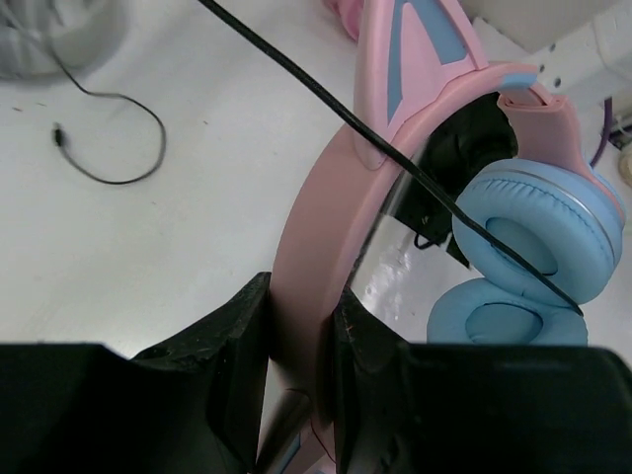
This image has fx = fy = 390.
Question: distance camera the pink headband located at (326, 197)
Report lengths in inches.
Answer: Close to 4.4 inches.

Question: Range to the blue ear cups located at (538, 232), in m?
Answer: 0.183 metres from the camera.

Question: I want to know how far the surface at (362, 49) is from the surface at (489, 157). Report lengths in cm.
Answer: Around 33.3 centimetres, point to point.

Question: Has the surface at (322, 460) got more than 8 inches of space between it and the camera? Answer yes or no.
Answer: No.

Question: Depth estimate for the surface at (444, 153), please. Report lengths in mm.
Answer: The surface at (444, 153) sits about 456 millimetres away.

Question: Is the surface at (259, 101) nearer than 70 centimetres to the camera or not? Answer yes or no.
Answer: Yes.

